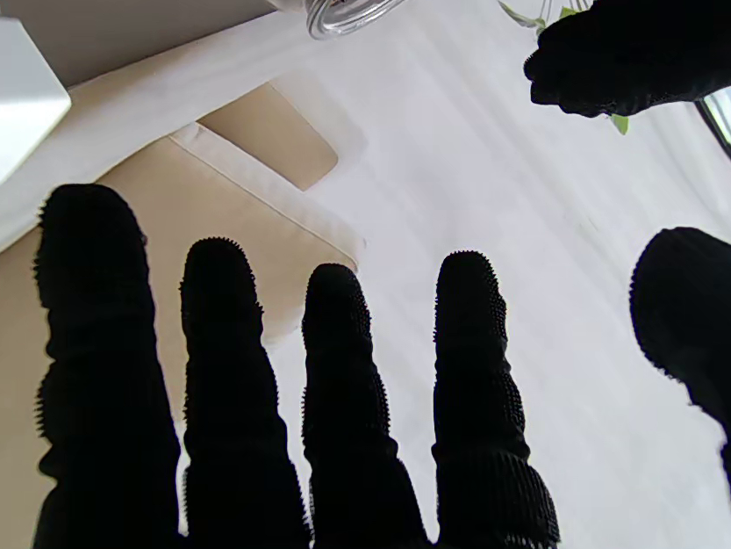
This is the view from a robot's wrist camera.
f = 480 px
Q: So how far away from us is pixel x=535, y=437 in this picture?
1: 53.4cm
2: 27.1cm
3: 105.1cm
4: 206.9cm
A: 1
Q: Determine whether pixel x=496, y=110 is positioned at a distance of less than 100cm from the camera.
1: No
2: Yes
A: 2
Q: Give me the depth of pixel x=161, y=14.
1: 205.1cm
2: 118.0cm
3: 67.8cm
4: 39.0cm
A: 4
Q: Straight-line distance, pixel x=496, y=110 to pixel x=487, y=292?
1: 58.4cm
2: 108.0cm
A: 1
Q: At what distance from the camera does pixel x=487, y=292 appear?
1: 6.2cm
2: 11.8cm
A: 2
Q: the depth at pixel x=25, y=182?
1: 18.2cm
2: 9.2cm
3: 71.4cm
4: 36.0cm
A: 4
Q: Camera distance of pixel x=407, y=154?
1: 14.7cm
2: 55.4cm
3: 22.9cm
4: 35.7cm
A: 2
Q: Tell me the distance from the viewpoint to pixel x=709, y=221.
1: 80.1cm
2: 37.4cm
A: 1
